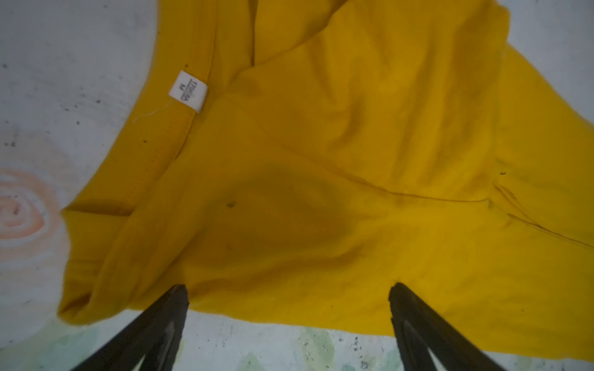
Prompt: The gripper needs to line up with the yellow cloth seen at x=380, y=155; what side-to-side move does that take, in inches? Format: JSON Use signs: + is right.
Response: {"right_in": 2.2}

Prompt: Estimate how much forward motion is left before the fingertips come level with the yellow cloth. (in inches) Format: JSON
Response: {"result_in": 2.3}

